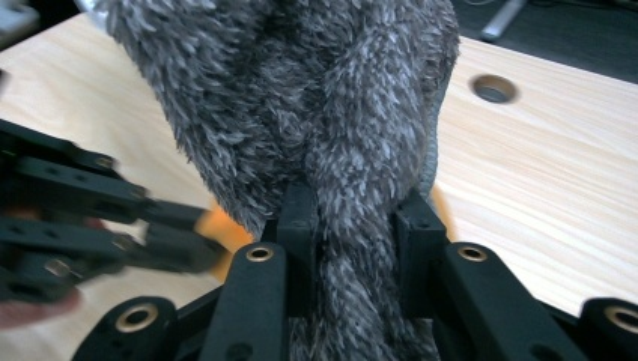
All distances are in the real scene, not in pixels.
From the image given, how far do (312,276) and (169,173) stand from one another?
0.259m

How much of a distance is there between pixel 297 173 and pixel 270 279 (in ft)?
0.128

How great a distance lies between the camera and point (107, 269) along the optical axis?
13.6 centimetres

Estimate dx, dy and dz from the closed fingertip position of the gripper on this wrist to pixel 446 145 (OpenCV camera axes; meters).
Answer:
(0.112, -0.040, 0.196)

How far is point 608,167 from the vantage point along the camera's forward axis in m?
0.288

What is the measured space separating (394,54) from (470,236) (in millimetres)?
208

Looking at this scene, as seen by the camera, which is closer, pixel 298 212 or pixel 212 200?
pixel 298 212

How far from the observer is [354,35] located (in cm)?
8.9

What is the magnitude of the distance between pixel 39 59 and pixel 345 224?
1.662 ft

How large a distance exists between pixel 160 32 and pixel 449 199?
0.251 m

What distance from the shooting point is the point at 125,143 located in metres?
0.319

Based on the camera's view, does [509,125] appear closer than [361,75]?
No

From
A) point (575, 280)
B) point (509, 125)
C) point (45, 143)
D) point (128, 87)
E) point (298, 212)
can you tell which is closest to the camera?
point (298, 212)

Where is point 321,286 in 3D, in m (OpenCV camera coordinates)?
(0.001, 0.026, 0.079)

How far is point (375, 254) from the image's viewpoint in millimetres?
78

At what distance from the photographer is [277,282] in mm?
61

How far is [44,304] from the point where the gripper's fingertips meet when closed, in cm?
11.4

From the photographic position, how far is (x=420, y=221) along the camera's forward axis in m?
0.076

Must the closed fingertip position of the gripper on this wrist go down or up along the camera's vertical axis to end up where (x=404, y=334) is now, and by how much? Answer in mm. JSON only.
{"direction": "down", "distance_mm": 30}

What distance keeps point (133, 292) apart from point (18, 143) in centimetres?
13.2

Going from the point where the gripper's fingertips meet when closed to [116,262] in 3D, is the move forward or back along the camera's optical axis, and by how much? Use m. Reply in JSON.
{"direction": "forward", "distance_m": 0.024}

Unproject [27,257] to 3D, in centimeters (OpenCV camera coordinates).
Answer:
(-10.6, 2.8, 11.8)

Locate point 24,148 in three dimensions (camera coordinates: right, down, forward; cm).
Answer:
(-13.2, -1.4, 14.6)

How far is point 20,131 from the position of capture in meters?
0.145

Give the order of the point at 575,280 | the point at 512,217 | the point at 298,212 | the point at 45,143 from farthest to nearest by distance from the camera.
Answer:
the point at 512,217 > the point at 575,280 > the point at 45,143 > the point at 298,212

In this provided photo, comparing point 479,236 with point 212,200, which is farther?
point 212,200

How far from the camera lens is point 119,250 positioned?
13.8 centimetres
